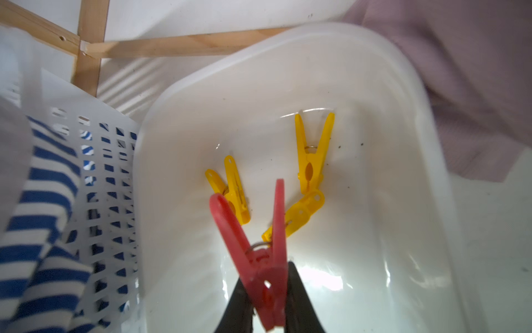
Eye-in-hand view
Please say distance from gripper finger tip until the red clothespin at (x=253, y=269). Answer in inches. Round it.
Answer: Around 1 in, I'd say.
